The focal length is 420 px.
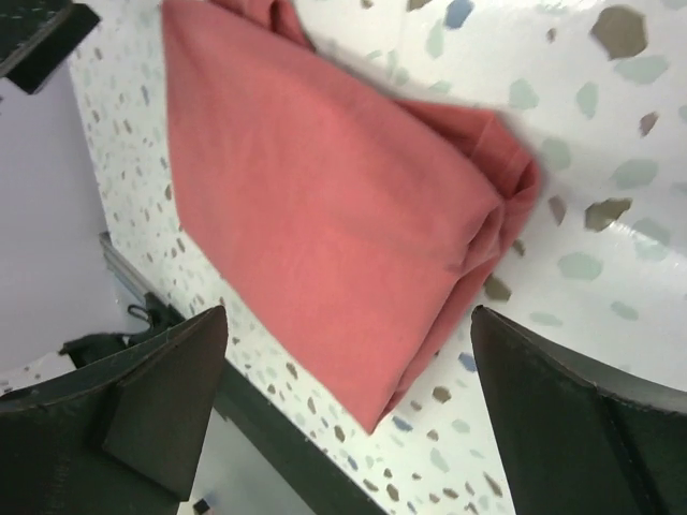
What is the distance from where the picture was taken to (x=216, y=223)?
0.358m

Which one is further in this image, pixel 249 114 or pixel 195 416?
pixel 249 114

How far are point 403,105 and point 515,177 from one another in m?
0.074

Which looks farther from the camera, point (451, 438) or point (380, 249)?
point (451, 438)

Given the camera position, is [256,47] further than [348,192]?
Yes

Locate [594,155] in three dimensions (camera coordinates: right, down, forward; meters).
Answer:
(0.102, -0.046, 0.176)

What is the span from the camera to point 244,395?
536 mm

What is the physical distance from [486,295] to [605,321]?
6.0cm

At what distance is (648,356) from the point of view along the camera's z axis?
187 millimetres

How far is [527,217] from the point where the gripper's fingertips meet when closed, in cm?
10.4

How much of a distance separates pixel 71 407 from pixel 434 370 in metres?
0.247

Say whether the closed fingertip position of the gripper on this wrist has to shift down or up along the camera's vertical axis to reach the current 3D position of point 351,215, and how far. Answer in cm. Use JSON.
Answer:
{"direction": "up", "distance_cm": 4.6}

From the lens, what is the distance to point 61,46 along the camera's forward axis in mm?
294

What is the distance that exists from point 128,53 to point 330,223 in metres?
0.360

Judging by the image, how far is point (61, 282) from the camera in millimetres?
755

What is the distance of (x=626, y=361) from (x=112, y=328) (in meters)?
0.917

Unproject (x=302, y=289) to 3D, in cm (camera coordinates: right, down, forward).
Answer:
(-3.6, 1.8, 30.3)

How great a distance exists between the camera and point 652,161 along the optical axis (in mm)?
163

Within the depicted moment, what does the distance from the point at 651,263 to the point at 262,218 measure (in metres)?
0.236

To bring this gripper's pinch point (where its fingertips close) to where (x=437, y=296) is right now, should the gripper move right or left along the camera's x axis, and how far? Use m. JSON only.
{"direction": "right", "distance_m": 0.046}

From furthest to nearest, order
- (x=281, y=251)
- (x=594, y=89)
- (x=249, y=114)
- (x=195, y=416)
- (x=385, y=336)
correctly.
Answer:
(x=281, y=251), (x=249, y=114), (x=385, y=336), (x=594, y=89), (x=195, y=416)

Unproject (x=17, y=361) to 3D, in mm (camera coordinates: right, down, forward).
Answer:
(-612, 177, 763)

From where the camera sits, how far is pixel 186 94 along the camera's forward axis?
1.068 ft

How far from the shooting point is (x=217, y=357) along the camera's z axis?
136 mm

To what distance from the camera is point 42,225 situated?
0.690 metres

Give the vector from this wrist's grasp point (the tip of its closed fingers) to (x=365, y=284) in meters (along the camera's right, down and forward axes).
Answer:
(0.010, -0.005, 0.109)

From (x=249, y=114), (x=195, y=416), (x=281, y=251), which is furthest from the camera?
(x=281, y=251)
